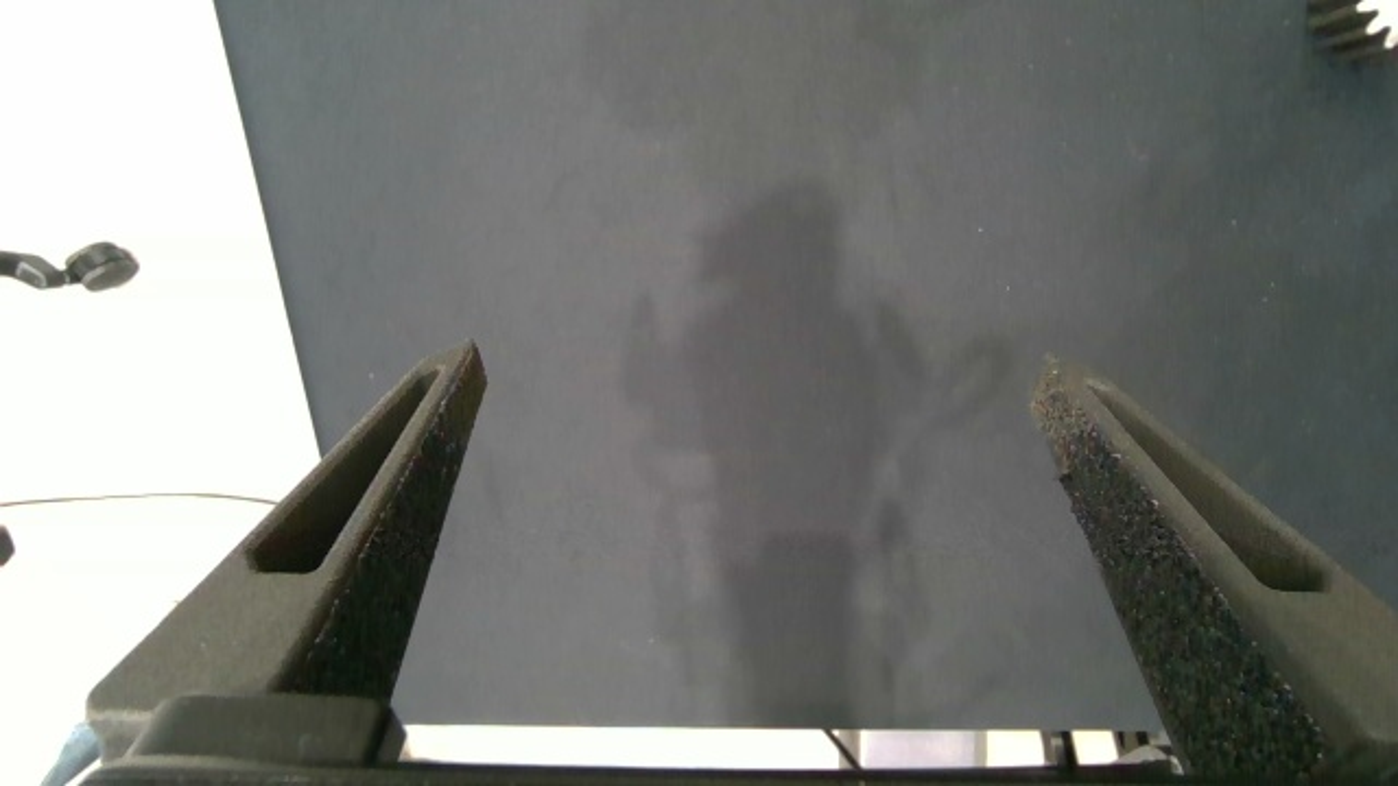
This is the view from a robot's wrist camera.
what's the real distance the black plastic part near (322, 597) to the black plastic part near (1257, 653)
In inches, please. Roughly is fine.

Somewhere around 4 in.

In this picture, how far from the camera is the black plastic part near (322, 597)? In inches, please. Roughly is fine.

Around 3 in.

